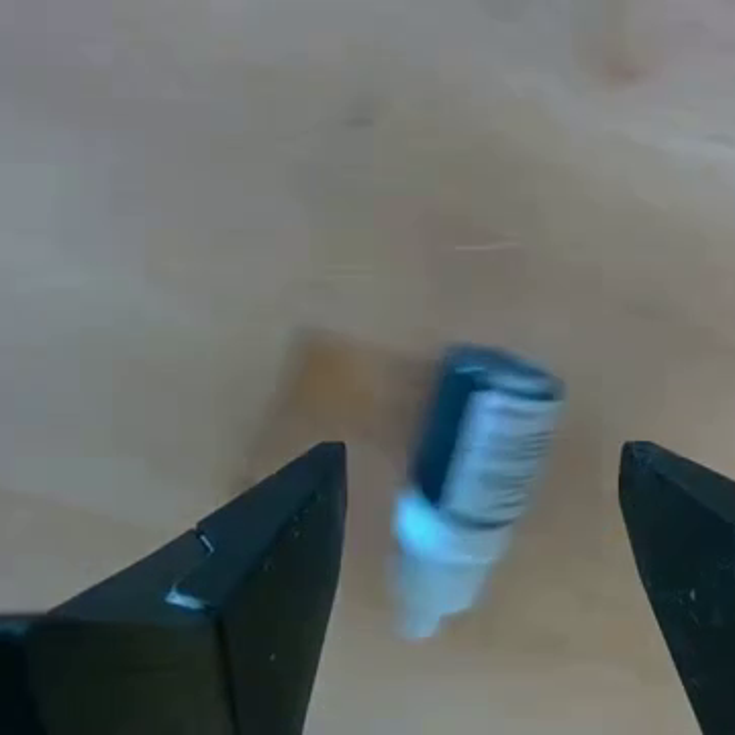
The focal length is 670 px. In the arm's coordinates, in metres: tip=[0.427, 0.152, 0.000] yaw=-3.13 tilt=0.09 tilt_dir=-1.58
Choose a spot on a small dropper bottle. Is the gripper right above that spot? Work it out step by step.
Small dropper bottle: at (482, 433)
Spot straight below the gripper: (499, 478)
Gap right in the image: about -0.004 m
Gap up in the image: about 0.012 m
Image right, in the arm's axes = (cos(yaw), sin(yaw)) = (cos(-3.13), sin(-3.13)) = (-1.000, -0.012)
Image up, in the arm's axes = (-sin(yaw), cos(yaw)) = (0.012, -1.000)
Move = gap right * image right + gap up * image up = -0.004 * (-1.000, -0.012) + 0.012 * (0.012, -1.000) = (0.004, -0.012) m
New position = tip + move = (0.427, 0.152) + (0.004, -0.012) = (0.431, 0.140) m
Distance to move = sqrt(0.004^2 + (-0.012)^2) = 0.013 m
Lined up (within 0.02 m)? 0.013 < 0.02, so yes
